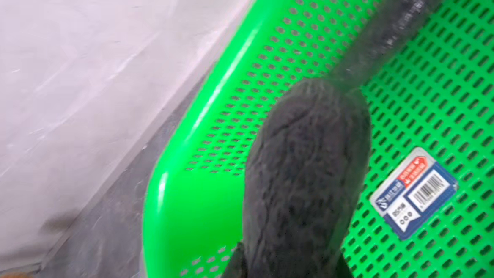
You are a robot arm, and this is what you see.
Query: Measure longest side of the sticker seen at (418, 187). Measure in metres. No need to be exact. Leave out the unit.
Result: 0.05
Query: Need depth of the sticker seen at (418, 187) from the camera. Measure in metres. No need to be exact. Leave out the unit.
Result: 0.20
